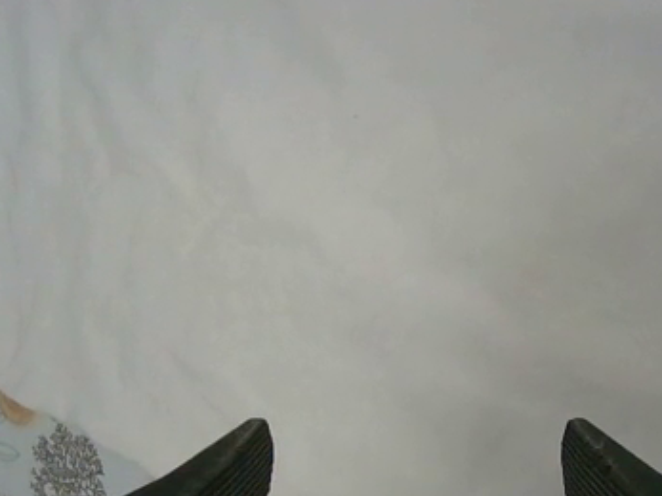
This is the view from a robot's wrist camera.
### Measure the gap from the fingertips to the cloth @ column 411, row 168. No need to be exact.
Close to 4 inches.

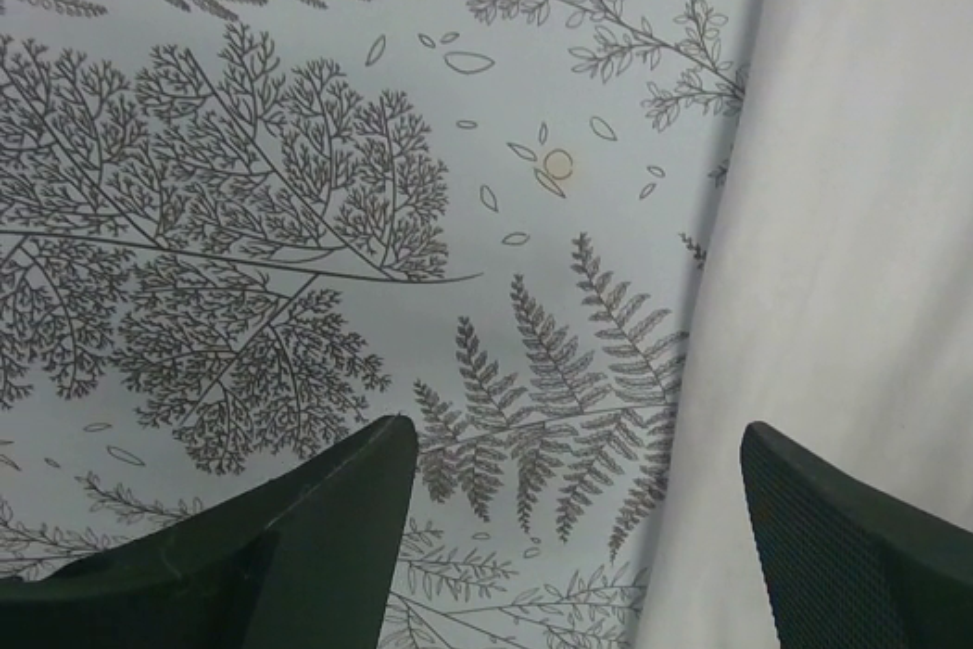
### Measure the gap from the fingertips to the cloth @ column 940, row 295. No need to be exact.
Close to 5 inches.

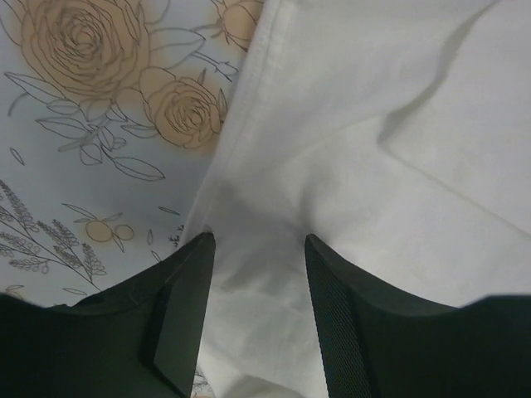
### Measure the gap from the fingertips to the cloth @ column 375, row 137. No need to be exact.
Close to 3 inches.

